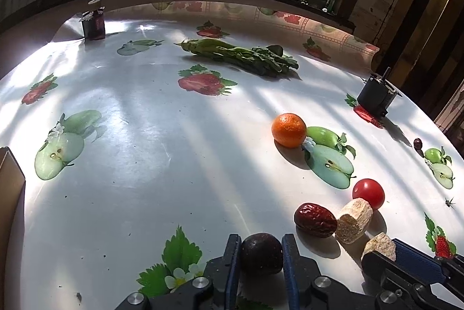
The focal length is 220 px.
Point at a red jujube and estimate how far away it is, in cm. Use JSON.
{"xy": [315, 220], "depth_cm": 14.4}
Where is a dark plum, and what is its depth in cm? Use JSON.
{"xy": [261, 253], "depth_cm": 11.2}
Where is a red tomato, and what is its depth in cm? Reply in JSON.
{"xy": [368, 192], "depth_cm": 16.9}
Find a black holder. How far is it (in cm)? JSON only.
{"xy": [377, 95], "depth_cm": 31.6}
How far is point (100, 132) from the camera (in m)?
0.156
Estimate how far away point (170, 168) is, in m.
0.156
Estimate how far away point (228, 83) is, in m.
0.257
